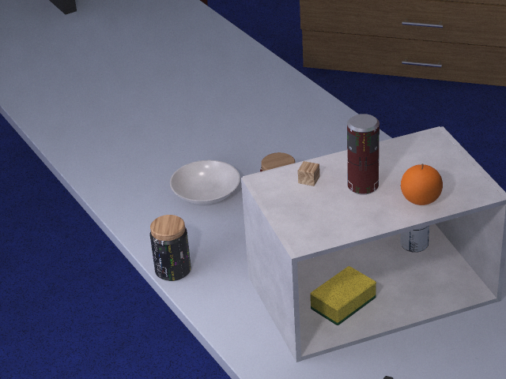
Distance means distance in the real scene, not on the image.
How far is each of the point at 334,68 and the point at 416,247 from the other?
1.84 metres

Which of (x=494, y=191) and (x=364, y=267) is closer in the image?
(x=494, y=191)

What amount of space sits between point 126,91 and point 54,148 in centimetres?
27.1

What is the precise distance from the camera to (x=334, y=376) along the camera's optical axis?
1.88 meters

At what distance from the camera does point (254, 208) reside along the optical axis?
1.92 m

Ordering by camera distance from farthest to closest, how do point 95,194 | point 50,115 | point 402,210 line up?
point 50,115 → point 95,194 → point 402,210

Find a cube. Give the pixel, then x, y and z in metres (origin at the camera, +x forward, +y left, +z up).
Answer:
[308, 174], at (1.917, -0.096, 0.026)

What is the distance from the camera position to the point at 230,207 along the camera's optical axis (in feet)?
7.47

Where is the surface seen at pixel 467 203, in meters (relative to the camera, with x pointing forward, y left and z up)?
(1.866, -0.358, -0.023)

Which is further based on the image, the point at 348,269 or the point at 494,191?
the point at 348,269

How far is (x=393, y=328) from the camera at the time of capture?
1.95m

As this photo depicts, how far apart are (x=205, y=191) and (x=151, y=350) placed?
2.155 feet

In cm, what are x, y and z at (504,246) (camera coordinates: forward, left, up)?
(193.0, -43.4, -9.9)

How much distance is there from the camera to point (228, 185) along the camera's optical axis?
2323mm

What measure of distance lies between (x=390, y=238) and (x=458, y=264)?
14.4 cm

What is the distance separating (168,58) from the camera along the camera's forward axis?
2791 mm

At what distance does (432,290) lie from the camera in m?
2.02

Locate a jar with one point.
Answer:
[170, 248]

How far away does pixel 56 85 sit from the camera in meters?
2.71
